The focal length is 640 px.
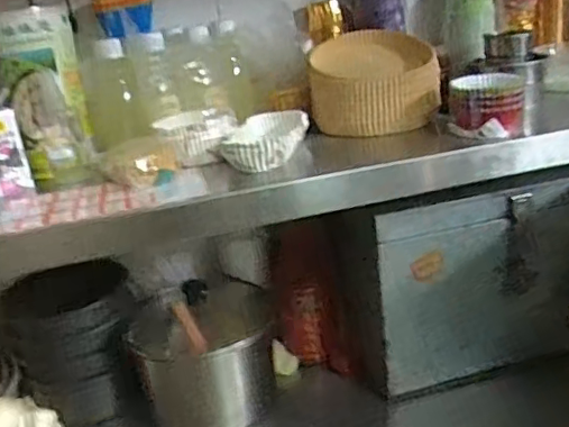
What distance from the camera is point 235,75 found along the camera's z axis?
0.823m

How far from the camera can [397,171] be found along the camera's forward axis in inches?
29.09

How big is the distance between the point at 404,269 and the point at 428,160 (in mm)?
128

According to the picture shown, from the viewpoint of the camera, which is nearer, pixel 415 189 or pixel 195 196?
pixel 195 196

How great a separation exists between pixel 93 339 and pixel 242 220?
24.9 centimetres

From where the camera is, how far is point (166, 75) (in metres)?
0.761

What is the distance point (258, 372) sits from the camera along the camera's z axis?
80.3cm

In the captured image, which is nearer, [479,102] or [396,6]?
[479,102]

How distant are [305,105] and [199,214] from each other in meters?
0.217

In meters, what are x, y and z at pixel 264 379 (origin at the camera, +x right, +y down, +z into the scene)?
(-0.026, 0.212, 0.807)

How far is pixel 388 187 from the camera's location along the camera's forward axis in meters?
0.754

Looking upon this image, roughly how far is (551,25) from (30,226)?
740 millimetres

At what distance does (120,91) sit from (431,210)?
38.6 centimetres

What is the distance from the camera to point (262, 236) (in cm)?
86.4

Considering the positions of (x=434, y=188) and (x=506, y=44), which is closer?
(x=434, y=188)

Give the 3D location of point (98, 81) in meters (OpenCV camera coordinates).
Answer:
(-0.220, -0.156, 0.753)

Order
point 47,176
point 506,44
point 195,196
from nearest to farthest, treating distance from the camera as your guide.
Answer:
point 195,196 → point 47,176 → point 506,44

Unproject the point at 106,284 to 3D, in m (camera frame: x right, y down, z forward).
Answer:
(-0.220, 0.088, 0.779)

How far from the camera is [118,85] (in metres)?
0.745

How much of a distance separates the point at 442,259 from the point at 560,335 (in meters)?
0.193

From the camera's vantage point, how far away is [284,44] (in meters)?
0.789

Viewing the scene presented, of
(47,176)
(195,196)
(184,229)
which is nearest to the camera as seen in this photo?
(195,196)

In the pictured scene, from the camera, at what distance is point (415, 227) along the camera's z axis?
28.65 inches
